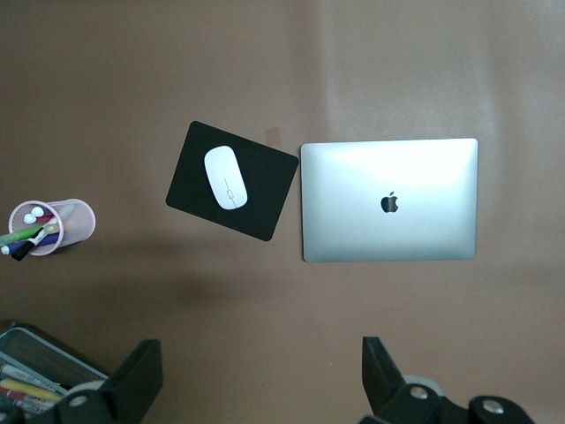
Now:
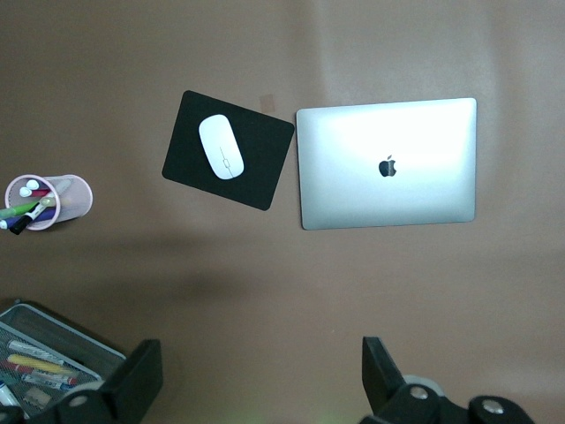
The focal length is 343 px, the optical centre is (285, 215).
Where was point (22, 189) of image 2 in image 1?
[27, 216]
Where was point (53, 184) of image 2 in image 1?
[57, 209]
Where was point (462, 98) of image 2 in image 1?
[463, 138]
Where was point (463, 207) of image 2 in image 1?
[464, 244]
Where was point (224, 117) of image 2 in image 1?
[230, 148]
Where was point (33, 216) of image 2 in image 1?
[36, 242]
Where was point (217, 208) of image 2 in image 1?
[219, 237]
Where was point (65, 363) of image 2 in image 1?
[56, 391]
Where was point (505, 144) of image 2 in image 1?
[506, 184]
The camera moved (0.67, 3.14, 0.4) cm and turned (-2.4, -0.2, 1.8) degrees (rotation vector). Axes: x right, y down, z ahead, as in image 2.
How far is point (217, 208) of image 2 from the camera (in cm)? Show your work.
In image 1: (219, 237)
Lens distortion: small
Corrected for the turn = (219, 237) rotated by (2.4, 0.2, -1.8) degrees = (221, 225)
Disparity in y = 225 − 208 = 17 px
Pixels from centre = 225 − 215 = 10 px
Depth = (focal length × move down − pixels from centre × move ahead) ÷ disparity = (343 × 3.14 − 10 × 0.4) ÷ 17 = (1077.02 − 4) ÷ 17 = 1073.02 ÷ 17 = 63.1 cm
